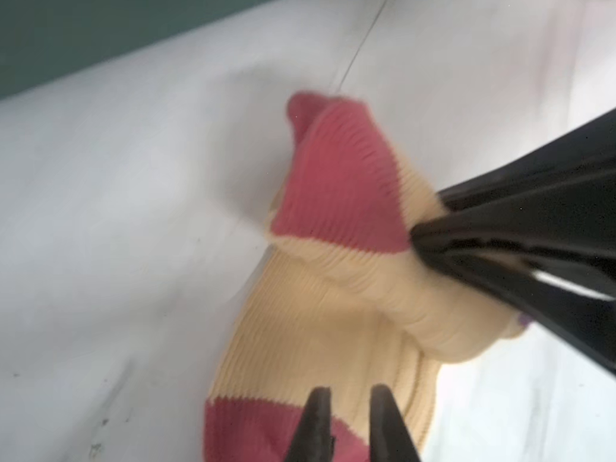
Who's closer to the camera, pixel 191,350 or pixel 547,71?
Answer:
Pixel 191,350 is nearer.
Quick one: depth of pixel 38,73, in centimetres?
Answer:
Looks like 12.4 centimetres.
Of pixel 174,0 and pixel 337,5, which is a longer way from the camera?
Answer:
It's pixel 337,5.
Which is nearer to the camera, would you say: pixel 526,57 or pixel 393,291?
Answer:
Pixel 393,291 sits closer.
